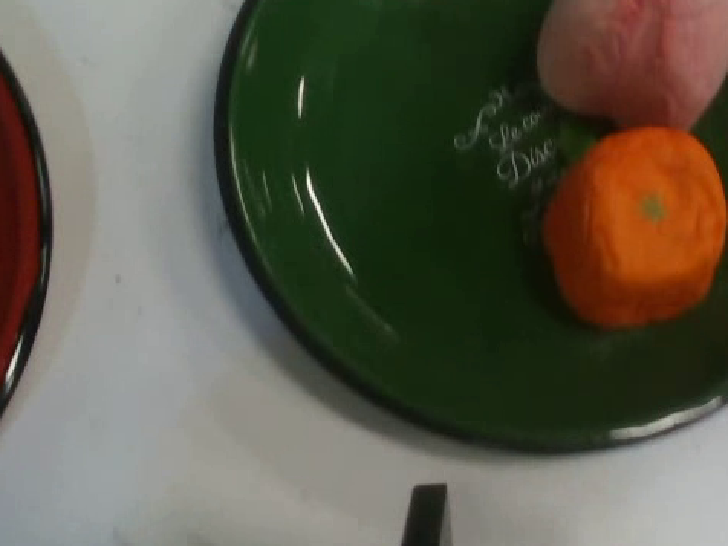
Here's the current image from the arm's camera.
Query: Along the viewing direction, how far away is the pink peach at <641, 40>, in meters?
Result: About 0.306 m
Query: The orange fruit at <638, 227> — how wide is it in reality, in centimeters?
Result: About 6.3 cm
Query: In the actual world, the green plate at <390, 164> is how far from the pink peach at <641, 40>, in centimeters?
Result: About 9.9 cm
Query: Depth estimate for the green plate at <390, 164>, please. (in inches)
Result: About 13.5 in
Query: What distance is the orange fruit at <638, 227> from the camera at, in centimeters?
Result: About 29.8 cm
